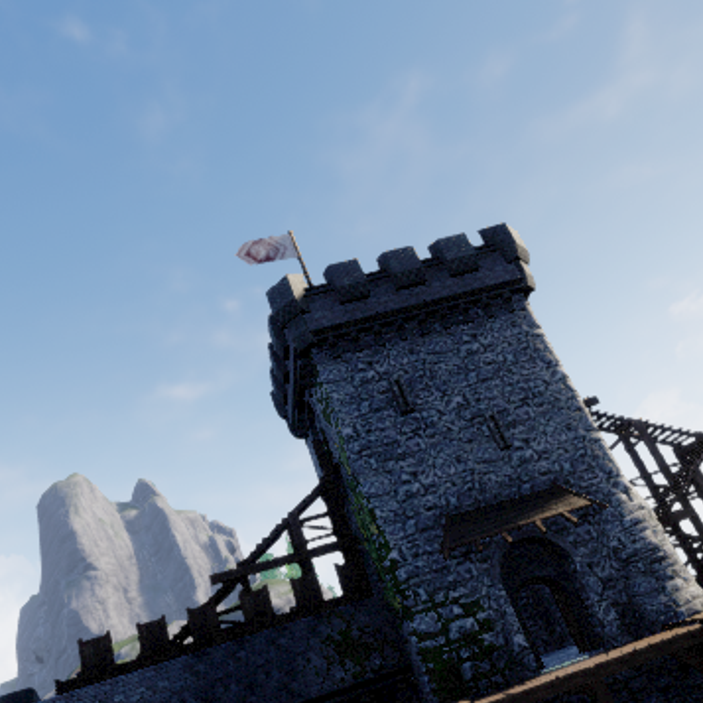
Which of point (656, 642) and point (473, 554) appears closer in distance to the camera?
point (656, 642)

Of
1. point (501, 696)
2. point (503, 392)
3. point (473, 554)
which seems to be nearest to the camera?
point (501, 696)

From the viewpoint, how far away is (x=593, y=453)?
2516 centimetres

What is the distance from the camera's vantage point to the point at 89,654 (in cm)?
2159

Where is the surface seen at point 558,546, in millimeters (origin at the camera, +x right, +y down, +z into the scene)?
(7374, 7140, 23297)

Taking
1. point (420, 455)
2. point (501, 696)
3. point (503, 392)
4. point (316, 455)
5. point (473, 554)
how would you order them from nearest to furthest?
point (501, 696), point (473, 554), point (420, 455), point (503, 392), point (316, 455)

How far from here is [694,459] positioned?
2919 cm

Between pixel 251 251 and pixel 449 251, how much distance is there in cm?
915

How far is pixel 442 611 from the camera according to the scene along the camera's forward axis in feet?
71.0

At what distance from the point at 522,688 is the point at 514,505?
262 inches

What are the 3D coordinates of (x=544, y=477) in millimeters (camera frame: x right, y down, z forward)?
(7198, 4868, 24461)

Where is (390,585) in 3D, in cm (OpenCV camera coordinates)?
(134, 849, 2252)

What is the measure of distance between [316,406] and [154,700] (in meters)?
13.2

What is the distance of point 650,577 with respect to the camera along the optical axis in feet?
75.0

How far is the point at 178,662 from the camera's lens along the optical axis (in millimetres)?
21174

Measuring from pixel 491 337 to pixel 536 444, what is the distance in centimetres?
490

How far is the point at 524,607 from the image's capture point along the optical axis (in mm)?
29723

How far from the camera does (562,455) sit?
25.0 m

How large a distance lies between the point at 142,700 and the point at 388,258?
19.4 meters

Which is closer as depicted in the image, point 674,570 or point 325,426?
point 674,570

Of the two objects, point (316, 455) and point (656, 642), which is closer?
point (656, 642)

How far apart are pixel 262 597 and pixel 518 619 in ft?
30.8

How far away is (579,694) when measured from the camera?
19384 millimetres
